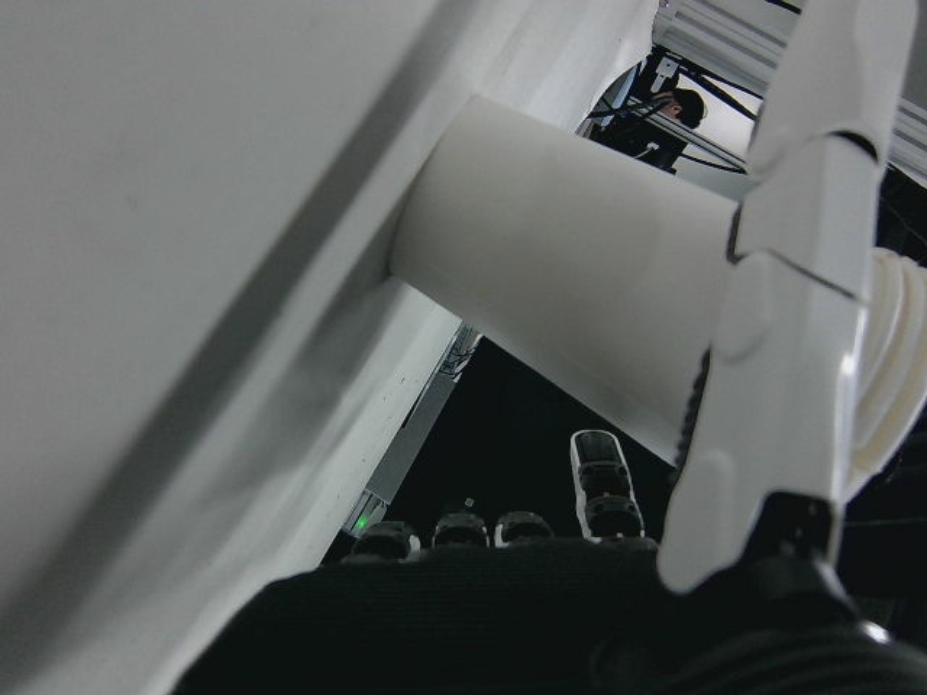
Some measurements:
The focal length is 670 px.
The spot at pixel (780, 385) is 66 mm above the table.
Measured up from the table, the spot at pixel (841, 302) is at 69 mm.
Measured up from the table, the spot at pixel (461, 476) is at 66 mm.
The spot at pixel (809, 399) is 69 mm above the table.
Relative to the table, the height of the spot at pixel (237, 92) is 0 mm.
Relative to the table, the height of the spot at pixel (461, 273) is 20 mm.
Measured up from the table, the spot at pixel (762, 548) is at 72 mm.
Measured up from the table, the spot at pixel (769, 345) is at 64 mm.
